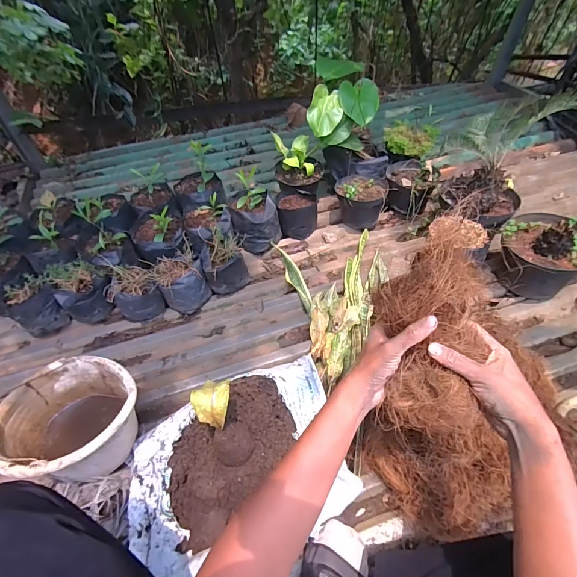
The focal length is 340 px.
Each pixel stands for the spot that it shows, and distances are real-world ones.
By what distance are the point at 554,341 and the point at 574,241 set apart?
0.254m

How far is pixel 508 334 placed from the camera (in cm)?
73.2

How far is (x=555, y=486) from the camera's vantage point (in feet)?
1.062

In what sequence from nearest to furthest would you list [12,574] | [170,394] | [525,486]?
[12,574]
[525,486]
[170,394]

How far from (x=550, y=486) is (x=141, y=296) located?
2.761 feet

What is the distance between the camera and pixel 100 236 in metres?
0.955

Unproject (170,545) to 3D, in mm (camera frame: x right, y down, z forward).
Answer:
(-196, 429, 573)

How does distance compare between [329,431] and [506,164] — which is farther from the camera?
[506,164]

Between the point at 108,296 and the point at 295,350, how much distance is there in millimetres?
508

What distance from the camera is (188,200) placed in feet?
3.505

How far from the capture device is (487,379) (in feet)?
1.225

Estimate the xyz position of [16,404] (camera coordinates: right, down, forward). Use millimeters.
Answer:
(-526, 224, 665)

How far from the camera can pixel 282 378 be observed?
740mm

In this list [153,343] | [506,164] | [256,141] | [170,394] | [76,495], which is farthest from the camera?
[256,141]

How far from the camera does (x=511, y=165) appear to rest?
1.363 metres

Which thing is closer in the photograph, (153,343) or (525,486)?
(525,486)

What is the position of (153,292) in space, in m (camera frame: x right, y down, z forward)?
(-0.358, 0.010, 0.909)

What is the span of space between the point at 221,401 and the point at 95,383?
0.363 metres

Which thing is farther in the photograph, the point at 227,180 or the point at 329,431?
the point at 227,180

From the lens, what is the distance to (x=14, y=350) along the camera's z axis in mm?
936

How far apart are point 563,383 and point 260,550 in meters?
0.796

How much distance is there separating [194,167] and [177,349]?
892 millimetres

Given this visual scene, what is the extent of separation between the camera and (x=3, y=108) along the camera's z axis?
1.394 m
